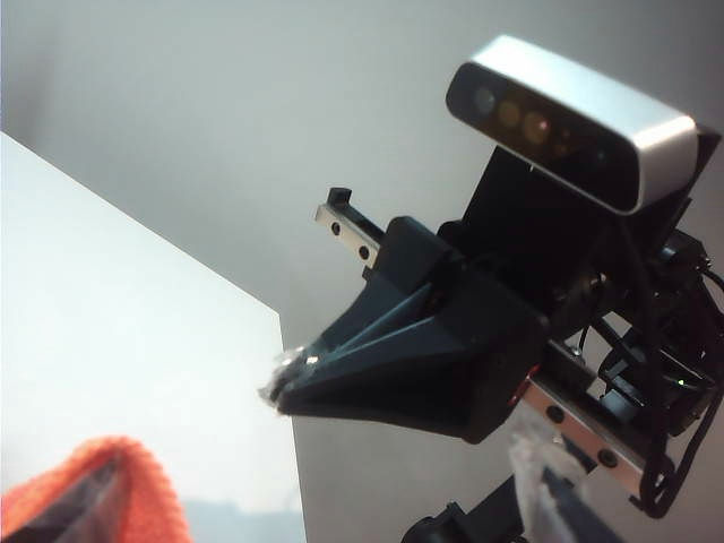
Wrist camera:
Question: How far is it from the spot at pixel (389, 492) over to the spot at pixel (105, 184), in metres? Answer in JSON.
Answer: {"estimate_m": 1.078}

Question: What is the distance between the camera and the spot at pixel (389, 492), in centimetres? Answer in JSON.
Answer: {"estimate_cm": 145.8}

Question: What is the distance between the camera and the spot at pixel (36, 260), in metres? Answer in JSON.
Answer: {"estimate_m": 0.596}

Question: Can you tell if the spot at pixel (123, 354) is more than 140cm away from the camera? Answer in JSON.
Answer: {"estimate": false}

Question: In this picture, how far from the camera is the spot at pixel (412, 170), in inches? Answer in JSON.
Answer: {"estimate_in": 45.2}

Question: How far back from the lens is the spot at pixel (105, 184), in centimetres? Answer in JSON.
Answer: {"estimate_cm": 108.0}

